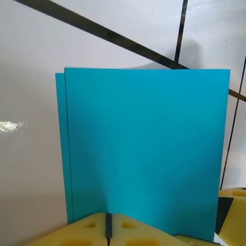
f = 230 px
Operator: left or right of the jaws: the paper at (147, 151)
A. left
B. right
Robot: B. right
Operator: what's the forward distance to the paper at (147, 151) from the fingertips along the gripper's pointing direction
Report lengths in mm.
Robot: 20 millimetres
